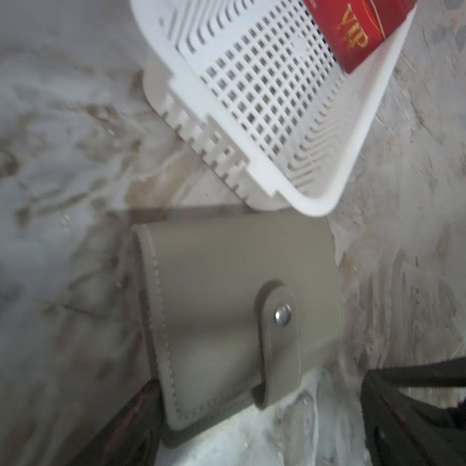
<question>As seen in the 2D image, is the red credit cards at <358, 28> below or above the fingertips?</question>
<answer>above</answer>
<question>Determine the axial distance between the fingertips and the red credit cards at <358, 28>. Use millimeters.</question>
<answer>186mm</answer>
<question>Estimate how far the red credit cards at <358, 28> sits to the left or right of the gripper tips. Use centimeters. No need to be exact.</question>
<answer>right by 7cm</answer>
